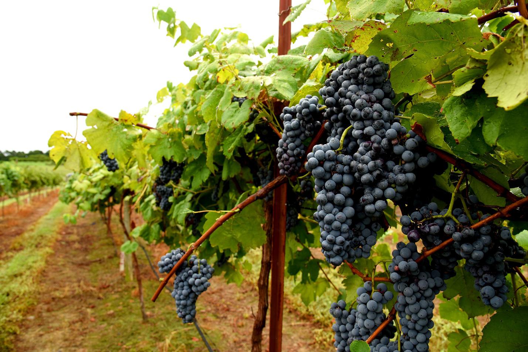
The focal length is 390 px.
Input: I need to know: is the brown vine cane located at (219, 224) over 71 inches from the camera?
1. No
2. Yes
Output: 1
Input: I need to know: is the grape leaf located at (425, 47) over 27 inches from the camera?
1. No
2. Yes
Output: 1
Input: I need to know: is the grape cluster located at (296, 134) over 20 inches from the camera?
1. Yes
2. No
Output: 1
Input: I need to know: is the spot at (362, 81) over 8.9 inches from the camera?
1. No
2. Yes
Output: 2
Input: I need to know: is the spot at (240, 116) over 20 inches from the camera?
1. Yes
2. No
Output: 1
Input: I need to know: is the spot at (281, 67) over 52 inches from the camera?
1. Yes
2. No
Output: 2
